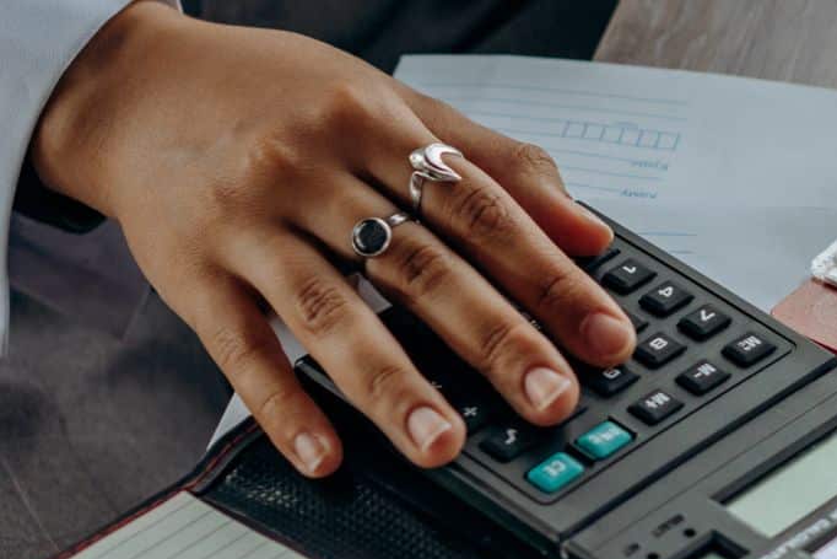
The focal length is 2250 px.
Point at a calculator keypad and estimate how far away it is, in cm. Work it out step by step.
Location: (609, 393)
Opposite edges: (466, 425), (761, 328)
Apparent size = √((761 − 466)² + (425 − 328)²) = 311 px
True size ≈ 6.5 cm
Distance = focal length × true size / apparent size = 2250 × 6.5 / 311 = 47.0 cm
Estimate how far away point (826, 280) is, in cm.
54.0
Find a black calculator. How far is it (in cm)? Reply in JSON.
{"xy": [717, 465], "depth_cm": 45.7}
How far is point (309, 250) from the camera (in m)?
0.507
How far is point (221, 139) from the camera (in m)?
0.528
